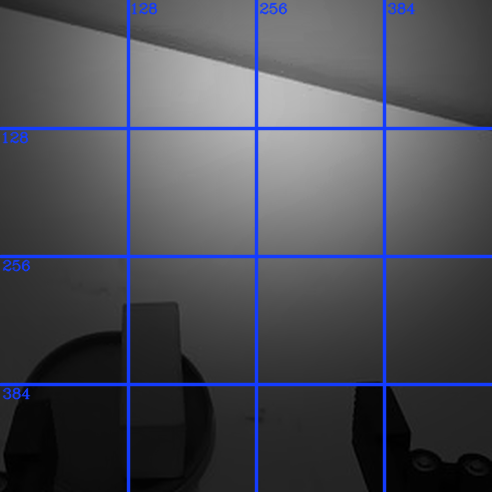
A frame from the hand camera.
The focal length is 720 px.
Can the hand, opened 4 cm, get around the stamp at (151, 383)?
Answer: Yes.
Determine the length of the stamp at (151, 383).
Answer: 5.6 cm.
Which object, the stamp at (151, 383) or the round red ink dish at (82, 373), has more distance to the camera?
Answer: The round red ink dish.
